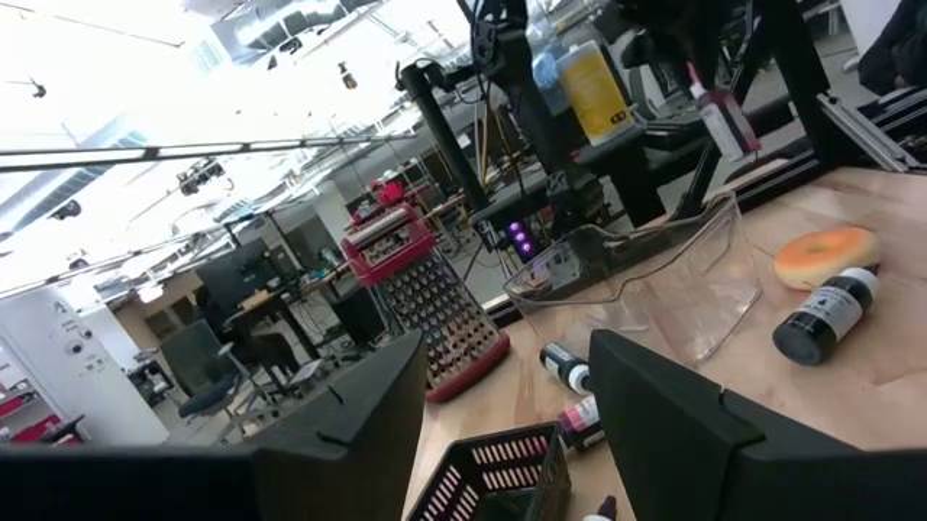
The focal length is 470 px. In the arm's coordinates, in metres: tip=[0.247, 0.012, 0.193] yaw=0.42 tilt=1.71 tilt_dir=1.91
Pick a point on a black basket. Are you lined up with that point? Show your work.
Black basket: at (485, 471)
Where the gripper would land if it went straight down: below the picture
Offset right in the picture ≈ -0.104 m
Offset up in the picture ≈ 0.260 m
Picture right, in the arm's axes = (cos(yaw), sin(yaw)) = (cos(0.42), sin(0.42)) = (0.913, 0.408)
Picture up, in the arm's axes = (-sin(yaw), cos(yaw)) = (-0.408, 0.913)
Move = offset right × picture right + offset up × picture up = -0.104 × (0.913, 0.408) + 0.260 × (-0.408, 0.913) = (-0.201, 0.195) m
Goal = tip + move = (0.247, 0.012) + (-0.201, 0.195) = (0.046, 0.207) m
Distance to move = √((-0.201)² + 0.195²) = 0.280 m
Lined up (within 0.02 m)? 0.280 ≥ 0.02, so no
